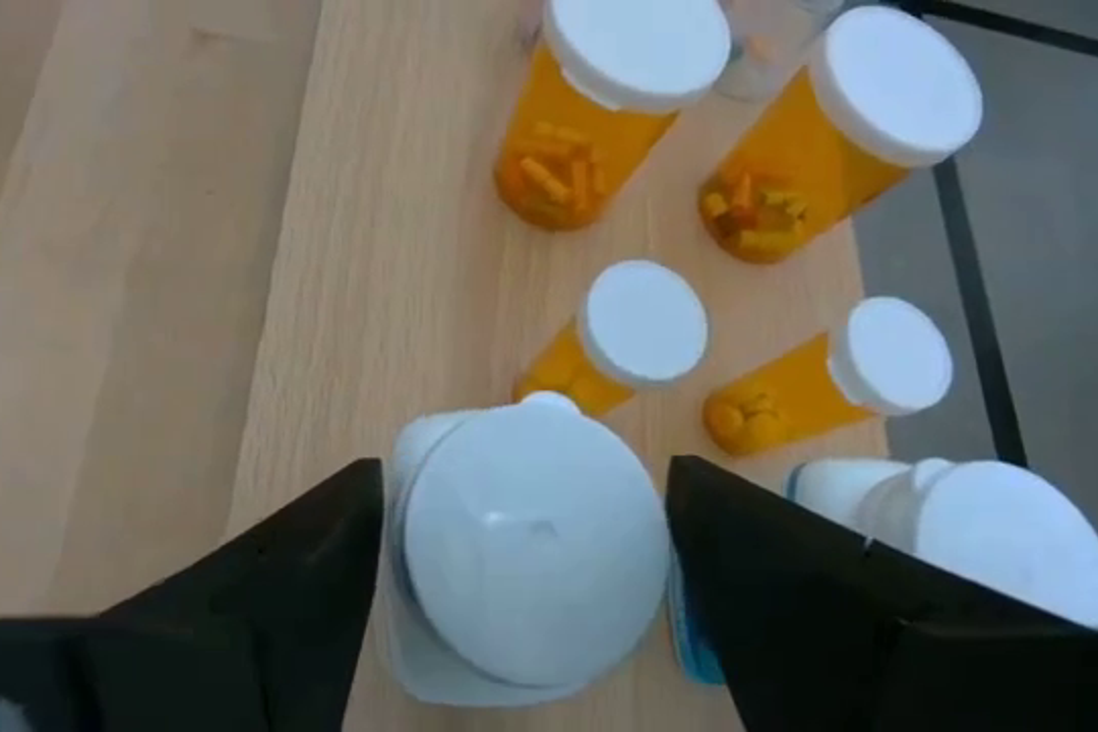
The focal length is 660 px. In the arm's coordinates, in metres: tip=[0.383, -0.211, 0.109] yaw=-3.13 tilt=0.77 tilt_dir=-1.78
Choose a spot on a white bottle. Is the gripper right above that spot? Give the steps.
White bottle: at (523, 537)
Going straight down, the gripper lands at: (524, 479)
Offset right in the image: about -0.005 m
Offset up in the image: about -0.011 m
Image right, in the arm's axes = (cos(yaw), sin(yaw)) = (cos(-3.13), sin(-3.13)) = (-1.000, -0.012)
Image up, in the arm's axes = (-sin(yaw), cos(yaw)) = (0.012, -1.000)
Move = offset right * image right + offset up * image up = -0.005 * (-1.000, -0.012) + (-0.011) * (0.012, -1.000) = (0.005, 0.011) m
Goal = tip + move = (0.383, -0.211) + (0.005, 0.011) = (0.388, -0.200) m
Length of the move = sqrt(0.005^2 + 0.011^2) = 0.012 m
Lined up (within 0.02 m)? 0.012 < 0.02, so yes
